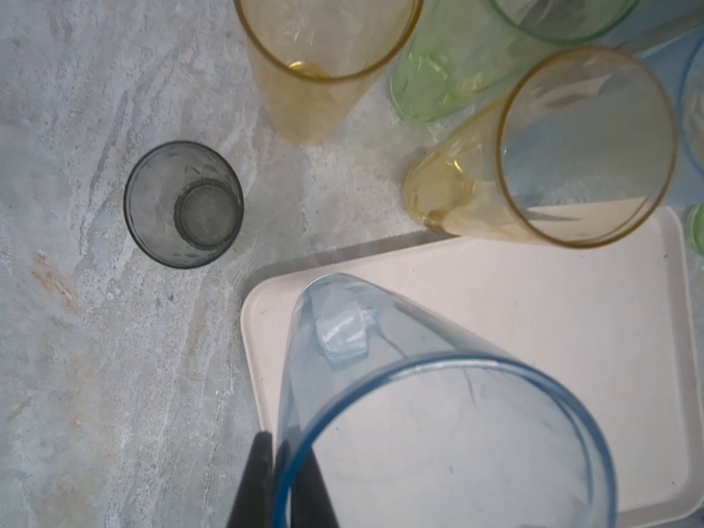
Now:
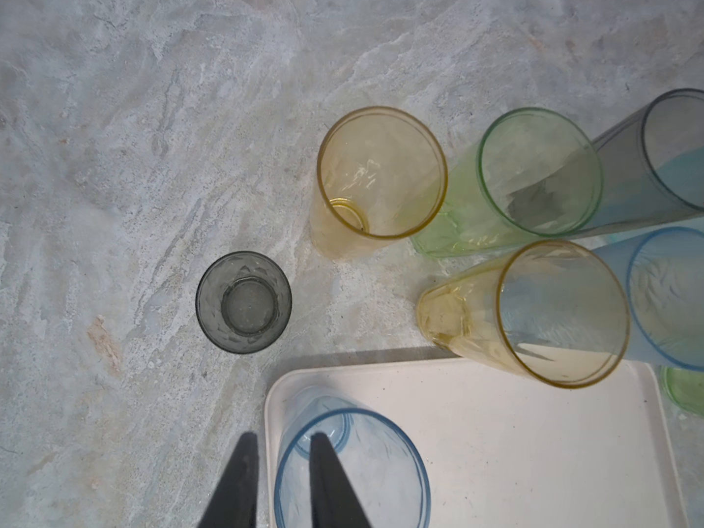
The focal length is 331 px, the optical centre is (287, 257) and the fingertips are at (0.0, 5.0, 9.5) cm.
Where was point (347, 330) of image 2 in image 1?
[325, 226]
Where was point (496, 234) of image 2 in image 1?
[495, 64]
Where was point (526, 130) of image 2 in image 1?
out of view
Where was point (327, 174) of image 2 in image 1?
[256, 19]
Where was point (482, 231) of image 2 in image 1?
[477, 67]
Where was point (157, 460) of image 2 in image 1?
[137, 390]
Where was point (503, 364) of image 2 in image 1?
[509, 234]
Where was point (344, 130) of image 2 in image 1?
out of view
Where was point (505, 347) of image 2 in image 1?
[511, 213]
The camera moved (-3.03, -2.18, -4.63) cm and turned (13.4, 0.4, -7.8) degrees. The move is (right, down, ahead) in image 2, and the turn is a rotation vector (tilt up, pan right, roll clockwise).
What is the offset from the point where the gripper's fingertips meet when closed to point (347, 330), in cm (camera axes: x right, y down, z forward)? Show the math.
In image 1: (325, 226)
Lens distortion: small
Corrected for the turn = (325, 226) rotated by (-13.4, -0.4, 7.8) degrees = (321, 309)
Parallax in x = 321 − 347 = -26 px
Pixels from centre = 321 − 287 = 34 px
Depth = (focal length × move right − pixels from centre × move ahead) ÷ parallax = (331 × (-3.03) − 34 × (-4.63)) ÷ (-26) = (-1002.93 − (-157.42)) ÷ (-26) = -845.51 ÷ (-26) = 32.5 cm
Right of the camera ≈ 5.9 cm
Down from the camera ≈ 6.6 cm
From the fingertips = (right, down, depth) − fingertips = (5.9, 6.6, 32.5) − (0.0, 5.0, 9.5) = (5.9, 1.6, 23.0) cm
Between the fingers? no
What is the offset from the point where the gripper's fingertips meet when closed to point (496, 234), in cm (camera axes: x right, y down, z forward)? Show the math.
In image 1: (495, 64)
Lens distortion: small, but non-square pixels can throw off triangulation
Depth by eye ≈ 22.2 cm
Right of the camera = (x − centre x) × depth ÷ focal length = (496 − 287) × 22.2 ÷ 331 = 14.0 cm
Down from the camera = (y − centre y) × depth ÷ focal length = (234 − 257) × 22.2 ÷ 331 = -1.5 cm
From the fingertips = (right, down, depth) − fingertips = (14.0, -1.5, 22.2) − (0.0, 5.0, 9.5) = (14.0, -6.5, 12.7) cm
Between the fingers? no
